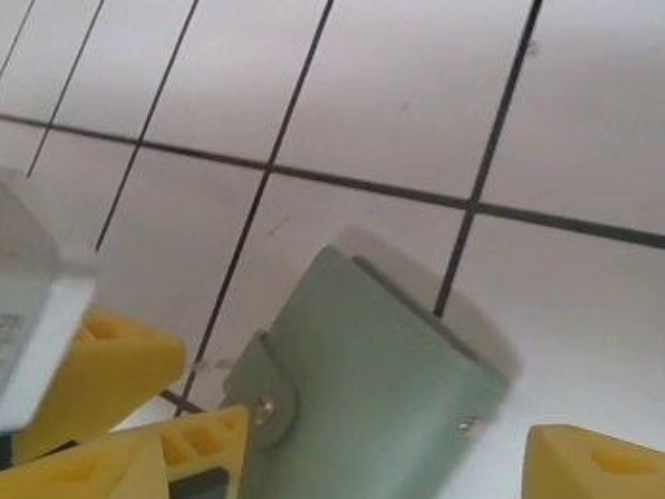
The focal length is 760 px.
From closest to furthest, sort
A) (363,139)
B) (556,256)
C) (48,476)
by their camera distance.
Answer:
(48,476) → (556,256) → (363,139)

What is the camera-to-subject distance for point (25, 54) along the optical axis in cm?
49.6

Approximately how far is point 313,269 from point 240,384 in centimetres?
4.5

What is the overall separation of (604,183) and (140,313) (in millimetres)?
207

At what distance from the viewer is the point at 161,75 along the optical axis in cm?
38.2

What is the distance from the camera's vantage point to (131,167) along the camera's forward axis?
1.232 ft

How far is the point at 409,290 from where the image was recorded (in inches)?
9.88

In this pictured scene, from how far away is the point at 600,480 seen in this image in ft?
0.25

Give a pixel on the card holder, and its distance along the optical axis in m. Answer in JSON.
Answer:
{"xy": [366, 430], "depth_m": 0.226}

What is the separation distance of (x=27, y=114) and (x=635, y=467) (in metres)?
0.46

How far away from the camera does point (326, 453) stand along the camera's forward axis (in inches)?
9.07

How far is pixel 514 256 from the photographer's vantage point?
23.0 centimetres

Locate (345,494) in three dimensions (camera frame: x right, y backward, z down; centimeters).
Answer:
(0.4, -22.3, 7.0)

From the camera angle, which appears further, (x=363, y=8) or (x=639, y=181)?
(x=363, y=8)

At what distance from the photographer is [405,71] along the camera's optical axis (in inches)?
10.95

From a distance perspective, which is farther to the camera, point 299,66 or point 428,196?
point 299,66

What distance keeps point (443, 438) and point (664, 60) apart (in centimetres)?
12.6

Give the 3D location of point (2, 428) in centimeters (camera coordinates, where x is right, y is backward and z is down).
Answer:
(-6.4, -14.9, 3.5)
